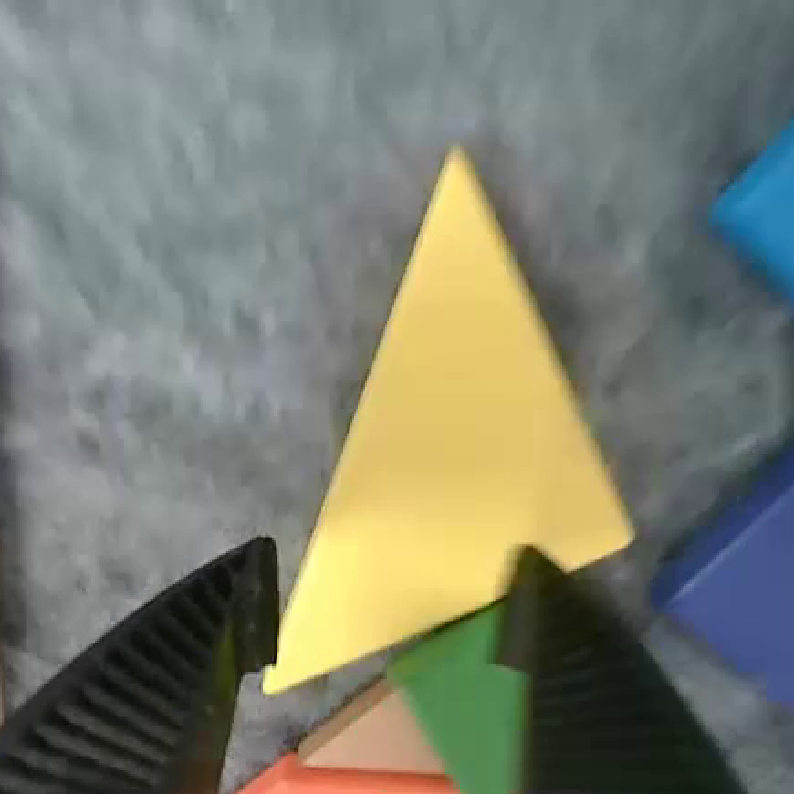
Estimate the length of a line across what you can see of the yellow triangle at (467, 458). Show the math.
True size ≈ 4.8 cm
Edge pixels: (352, 418), (627, 515)
Apparent size = sqrt((627 - 352)^2 + (515 - 418)^2) = 292 px
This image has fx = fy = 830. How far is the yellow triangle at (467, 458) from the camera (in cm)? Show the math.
Depth = focal length * true size / apparent size = 830 * 4.8 / 292 = 13.6 cm
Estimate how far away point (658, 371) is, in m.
0.133
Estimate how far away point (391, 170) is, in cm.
12.4
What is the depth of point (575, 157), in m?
0.123
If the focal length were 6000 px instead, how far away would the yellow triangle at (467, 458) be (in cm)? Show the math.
Depth = focal length * true size / apparent size = 6000 * 4.8 / 292 = 98.6 cm
